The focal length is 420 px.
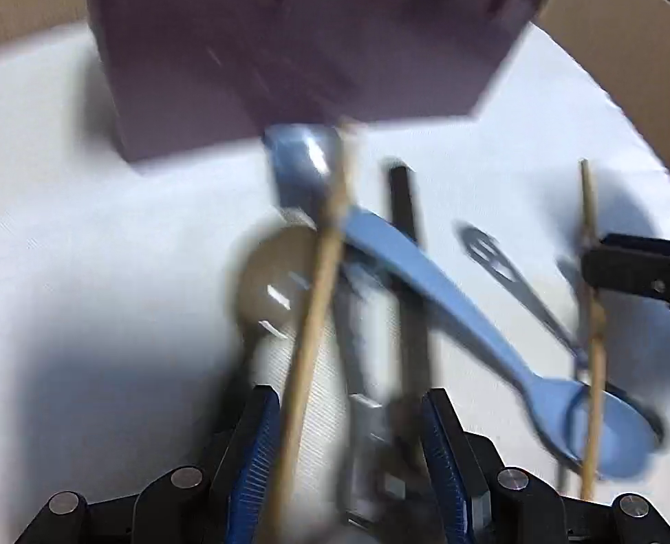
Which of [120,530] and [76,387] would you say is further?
[76,387]

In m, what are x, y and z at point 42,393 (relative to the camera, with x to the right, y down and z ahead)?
(-0.098, 0.040, 0.113)

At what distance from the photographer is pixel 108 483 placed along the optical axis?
0.10m

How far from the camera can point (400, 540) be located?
112 mm

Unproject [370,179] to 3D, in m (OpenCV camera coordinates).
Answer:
(0.015, -0.040, 0.179)

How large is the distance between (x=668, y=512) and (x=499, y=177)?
7.37 inches

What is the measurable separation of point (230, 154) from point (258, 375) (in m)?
0.10

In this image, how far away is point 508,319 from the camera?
6.21 inches

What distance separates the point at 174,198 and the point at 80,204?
0.134ft

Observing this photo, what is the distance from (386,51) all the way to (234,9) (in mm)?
65

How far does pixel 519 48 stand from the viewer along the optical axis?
0.28 m

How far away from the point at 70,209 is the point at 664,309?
11.47 inches

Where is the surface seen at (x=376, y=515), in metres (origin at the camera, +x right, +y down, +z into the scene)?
(0.013, 0.076, 0.116)

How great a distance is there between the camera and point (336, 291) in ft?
0.49

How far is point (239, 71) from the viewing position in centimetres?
13.6

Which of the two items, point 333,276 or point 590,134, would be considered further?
point 590,134

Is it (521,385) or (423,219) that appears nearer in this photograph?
(521,385)

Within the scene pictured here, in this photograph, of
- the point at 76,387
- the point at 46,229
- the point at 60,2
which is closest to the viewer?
the point at 76,387

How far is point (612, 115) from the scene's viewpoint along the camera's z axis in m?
0.26

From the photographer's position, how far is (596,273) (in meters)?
0.16

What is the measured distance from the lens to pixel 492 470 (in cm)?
7.8

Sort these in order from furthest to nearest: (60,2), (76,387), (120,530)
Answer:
(60,2) → (76,387) → (120,530)

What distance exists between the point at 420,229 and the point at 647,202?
0.585 ft
